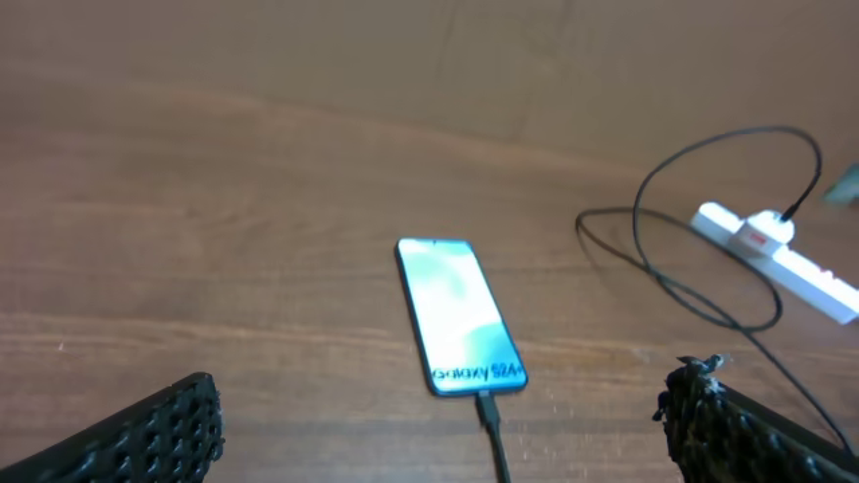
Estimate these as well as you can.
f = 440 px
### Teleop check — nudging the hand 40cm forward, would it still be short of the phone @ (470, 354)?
No

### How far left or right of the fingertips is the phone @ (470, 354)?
Right 0.029m

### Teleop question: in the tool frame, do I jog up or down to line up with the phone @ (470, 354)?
Down

